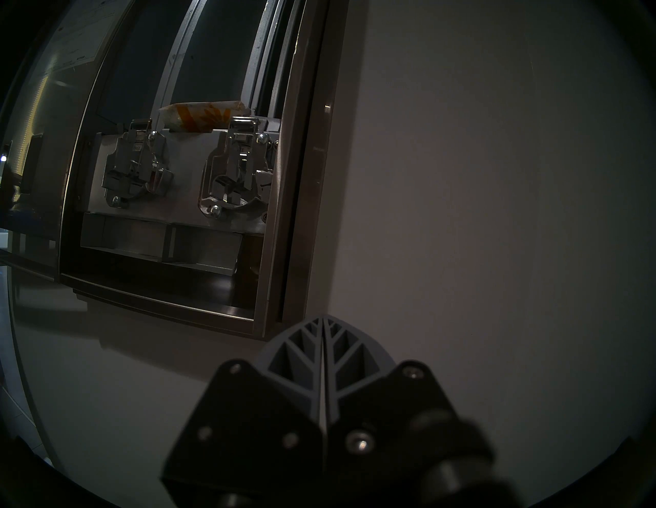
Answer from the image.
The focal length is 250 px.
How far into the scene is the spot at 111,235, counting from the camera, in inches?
Judging by eye, the spot at 111,235 is 11 in from the camera.
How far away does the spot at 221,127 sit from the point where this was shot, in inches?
From the lens, the spot at 221,127 is about 10 in away.
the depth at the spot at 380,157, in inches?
Measured from the camera, the spot at 380,157 is 10 in away.
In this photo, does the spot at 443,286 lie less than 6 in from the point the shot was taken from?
No
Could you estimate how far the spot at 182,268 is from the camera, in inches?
The range from the camera to the spot at 182,268 is 9 in.
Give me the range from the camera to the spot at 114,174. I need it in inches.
Measured from the camera, the spot at 114,174 is 9 in away.
